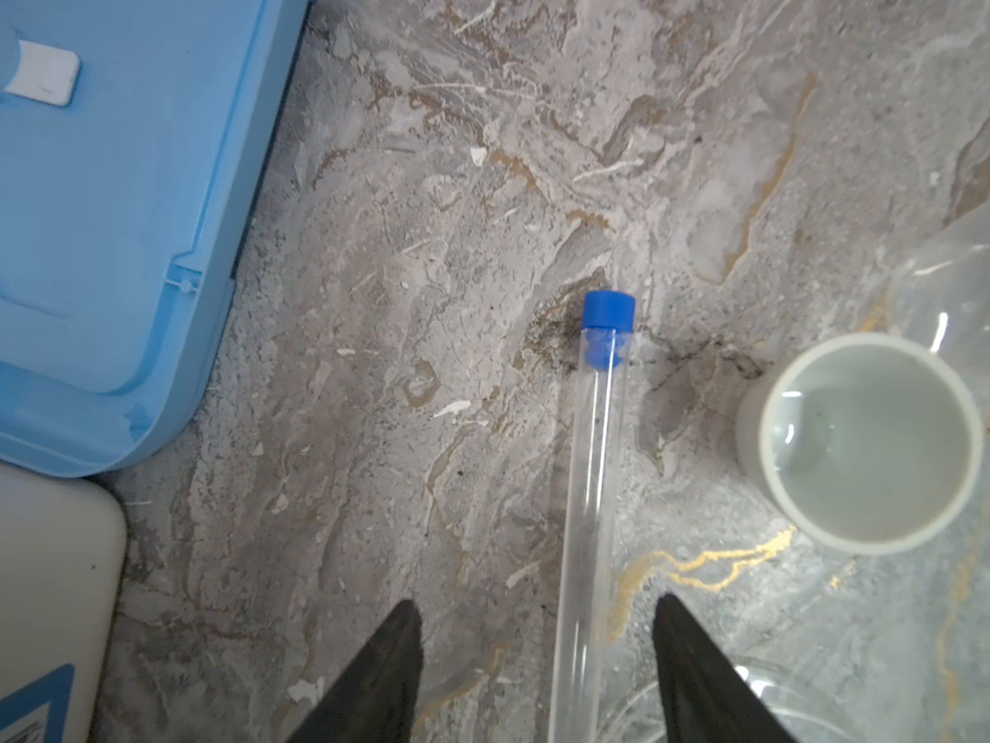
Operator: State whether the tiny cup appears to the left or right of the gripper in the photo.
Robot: right
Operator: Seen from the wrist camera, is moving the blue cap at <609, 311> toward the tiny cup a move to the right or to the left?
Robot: right
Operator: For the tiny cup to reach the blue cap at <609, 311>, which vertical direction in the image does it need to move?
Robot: up
